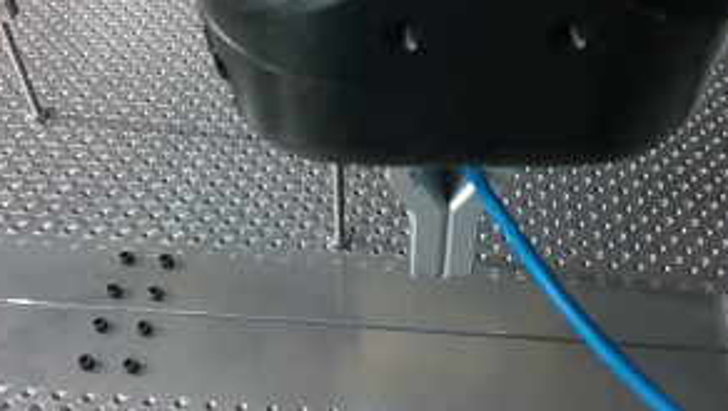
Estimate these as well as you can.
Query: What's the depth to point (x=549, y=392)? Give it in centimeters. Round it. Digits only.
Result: 50
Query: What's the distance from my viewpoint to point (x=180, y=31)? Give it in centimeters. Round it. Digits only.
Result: 78
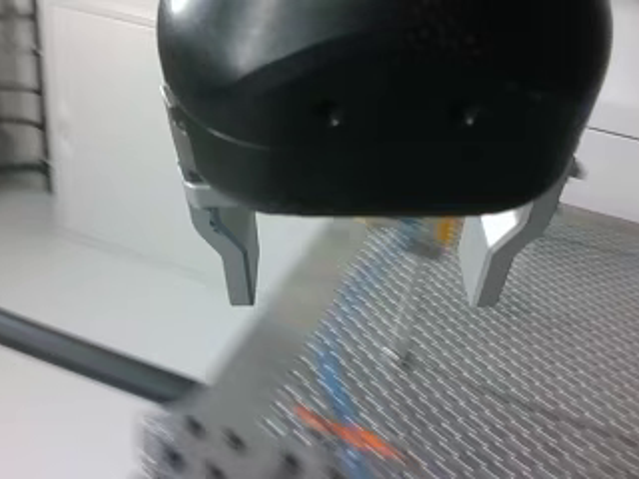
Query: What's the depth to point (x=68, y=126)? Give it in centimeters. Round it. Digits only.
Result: 174
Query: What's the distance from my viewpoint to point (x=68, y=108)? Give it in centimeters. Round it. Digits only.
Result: 172
